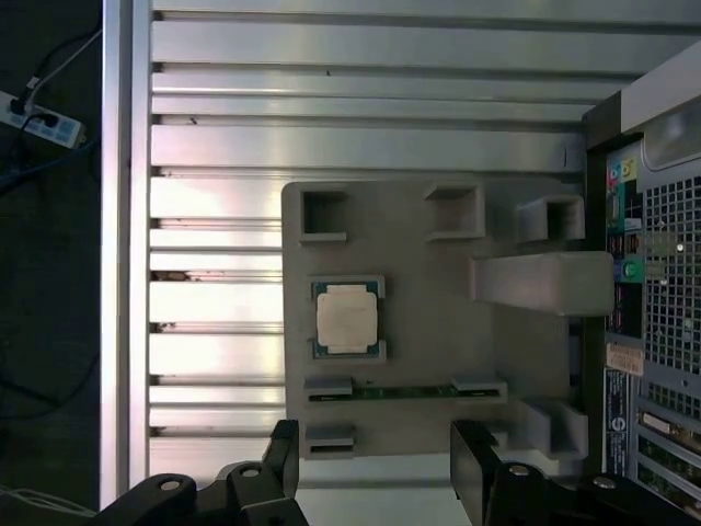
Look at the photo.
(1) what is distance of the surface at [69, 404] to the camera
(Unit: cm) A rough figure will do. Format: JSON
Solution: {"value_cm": 111}
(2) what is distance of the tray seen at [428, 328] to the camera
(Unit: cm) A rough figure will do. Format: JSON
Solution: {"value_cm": 33}
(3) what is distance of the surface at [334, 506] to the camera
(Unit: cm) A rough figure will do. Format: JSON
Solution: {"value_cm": 33}
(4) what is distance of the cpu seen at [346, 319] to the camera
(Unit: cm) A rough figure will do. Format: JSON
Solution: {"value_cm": 31}
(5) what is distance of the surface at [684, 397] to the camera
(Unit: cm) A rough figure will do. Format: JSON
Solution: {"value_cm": 25}
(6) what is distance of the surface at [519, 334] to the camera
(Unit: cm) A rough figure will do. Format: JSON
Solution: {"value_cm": 33}
